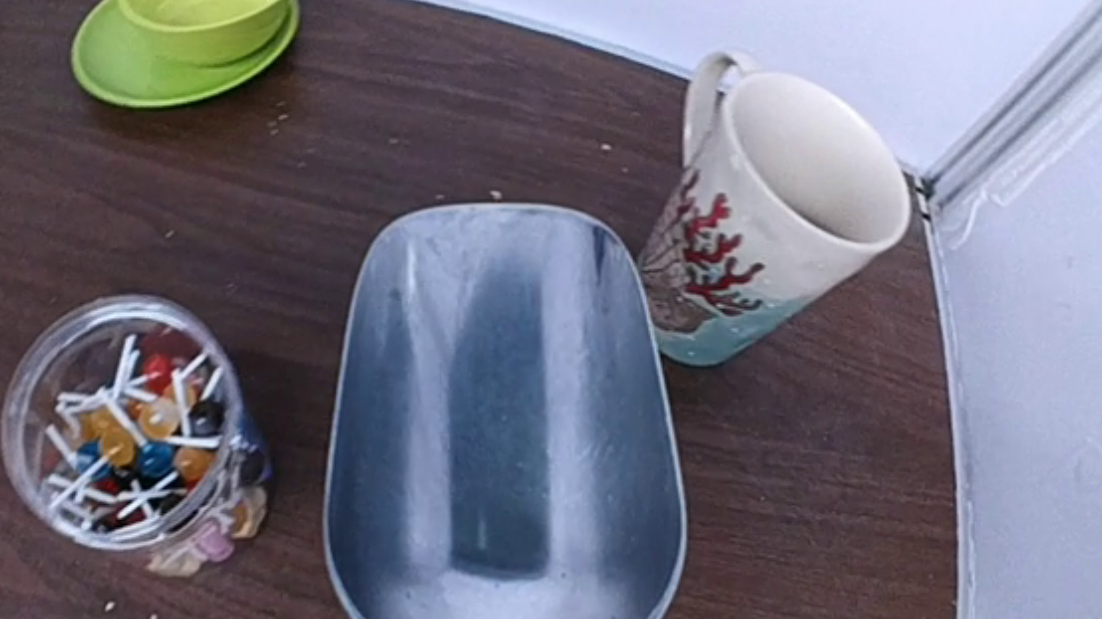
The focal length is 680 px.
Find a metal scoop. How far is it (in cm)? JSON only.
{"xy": [504, 494], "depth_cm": 12.2}
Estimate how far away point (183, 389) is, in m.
0.240
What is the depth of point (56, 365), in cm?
20.5
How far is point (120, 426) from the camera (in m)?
0.228
